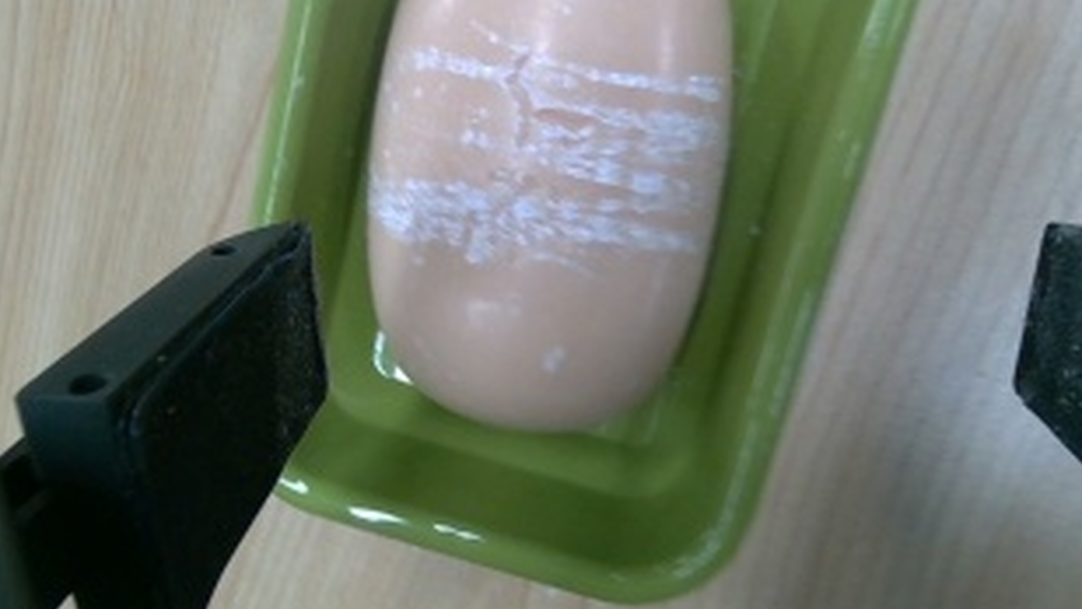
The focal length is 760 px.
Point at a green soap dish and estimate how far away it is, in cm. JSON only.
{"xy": [604, 512], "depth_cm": 14.4}
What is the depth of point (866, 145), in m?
0.117
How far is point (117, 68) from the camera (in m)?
0.161
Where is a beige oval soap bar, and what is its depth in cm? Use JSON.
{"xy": [548, 145], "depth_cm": 11.6}
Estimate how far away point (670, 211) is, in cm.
11.8
